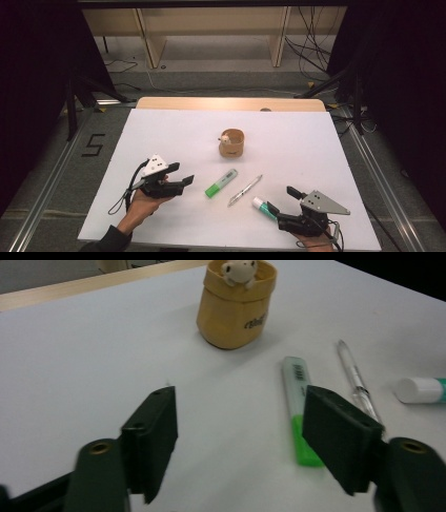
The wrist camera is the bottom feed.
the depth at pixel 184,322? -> Approx. 29.8 cm
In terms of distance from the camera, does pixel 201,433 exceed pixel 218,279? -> No
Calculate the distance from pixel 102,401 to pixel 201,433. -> Approx. 9.4 cm
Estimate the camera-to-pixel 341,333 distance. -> Approx. 31.7 cm
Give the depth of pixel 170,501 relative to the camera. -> Approx. 15.3 cm
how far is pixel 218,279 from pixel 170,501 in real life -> Approx. 19.6 cm
